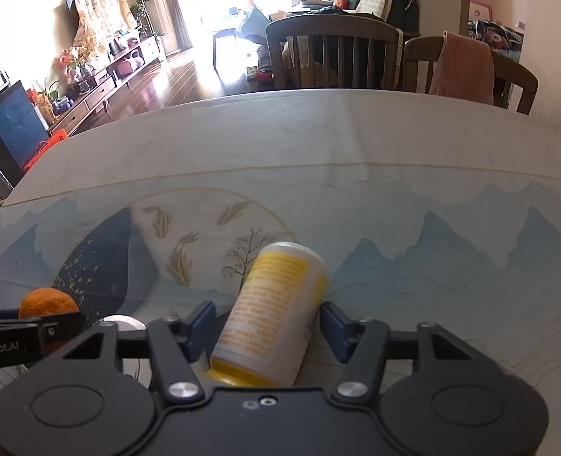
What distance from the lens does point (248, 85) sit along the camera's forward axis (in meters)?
2.330

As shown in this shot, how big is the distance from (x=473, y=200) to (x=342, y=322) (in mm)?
209

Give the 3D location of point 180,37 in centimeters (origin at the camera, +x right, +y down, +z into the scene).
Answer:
(-152.1, -302.0, 358.2)

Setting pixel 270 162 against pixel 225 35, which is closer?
pixel 270 162

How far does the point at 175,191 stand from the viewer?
27.2cm

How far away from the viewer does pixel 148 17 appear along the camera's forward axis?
299.3 cm

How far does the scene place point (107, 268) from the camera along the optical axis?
21.9 cm

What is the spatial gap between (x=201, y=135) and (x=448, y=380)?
348 millimetres

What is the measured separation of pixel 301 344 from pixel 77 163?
0.429m

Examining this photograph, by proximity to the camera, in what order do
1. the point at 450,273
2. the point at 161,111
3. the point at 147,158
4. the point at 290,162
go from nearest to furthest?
the point at 450,273 → the point at 290,162 → the point at 147,158 → the point at 161,111

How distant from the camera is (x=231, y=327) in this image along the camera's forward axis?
127 millimetres

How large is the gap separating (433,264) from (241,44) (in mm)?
3532

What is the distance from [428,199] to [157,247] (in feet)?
0.785

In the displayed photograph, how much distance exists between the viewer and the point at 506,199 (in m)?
0.220

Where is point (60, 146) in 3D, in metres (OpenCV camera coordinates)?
(-0.427, -0.167, 0.423)

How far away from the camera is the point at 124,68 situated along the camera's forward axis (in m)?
2.714

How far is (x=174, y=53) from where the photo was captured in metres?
3.671

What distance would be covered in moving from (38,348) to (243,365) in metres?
0.111

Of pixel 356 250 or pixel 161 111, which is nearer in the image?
pixel 356 250

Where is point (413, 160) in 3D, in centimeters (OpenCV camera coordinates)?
(13.6, -7.0, 26.5)

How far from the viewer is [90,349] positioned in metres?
0.069

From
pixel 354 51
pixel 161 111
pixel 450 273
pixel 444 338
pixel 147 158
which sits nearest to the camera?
pixel 444 338

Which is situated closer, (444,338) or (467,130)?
(444,338)
